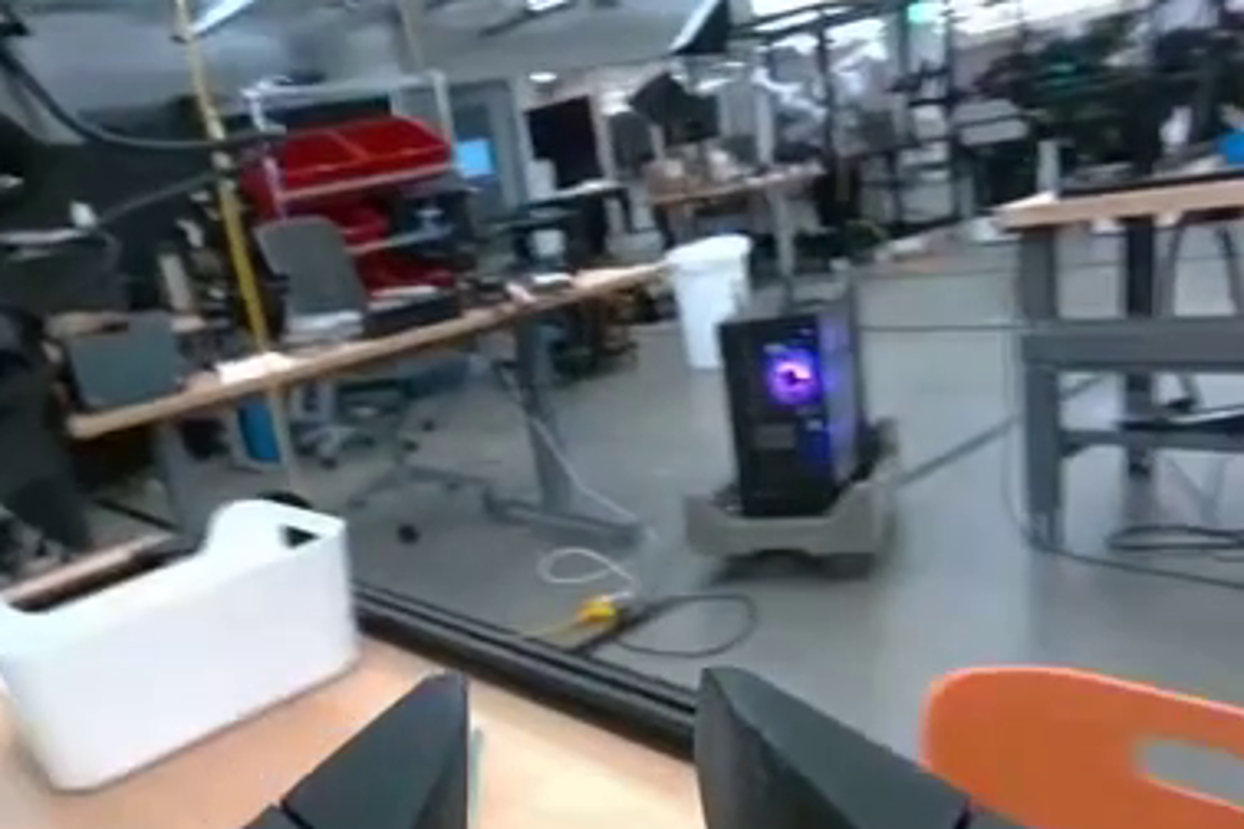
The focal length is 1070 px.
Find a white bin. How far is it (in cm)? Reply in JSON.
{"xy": [146, 666], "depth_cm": 53.7}
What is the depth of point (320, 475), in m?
5.089
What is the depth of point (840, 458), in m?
3.006
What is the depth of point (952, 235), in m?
5.336
